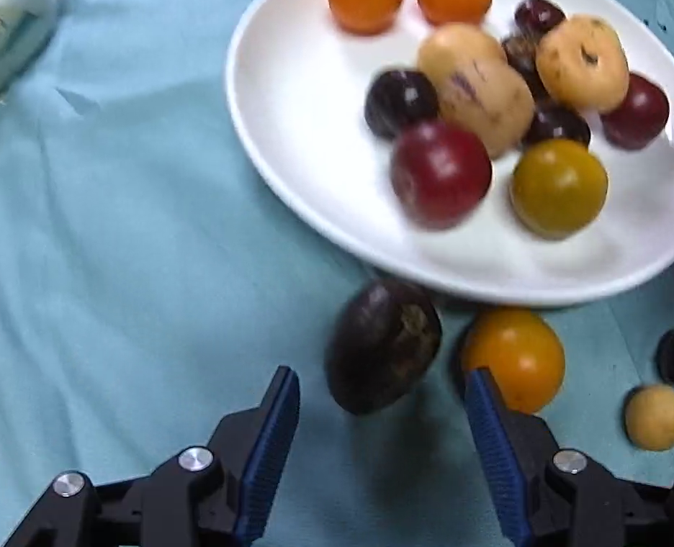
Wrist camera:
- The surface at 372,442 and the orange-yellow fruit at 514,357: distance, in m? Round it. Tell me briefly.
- Around 0.06 metres, point to point.
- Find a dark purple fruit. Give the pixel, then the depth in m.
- 384,344, 0.12 metres
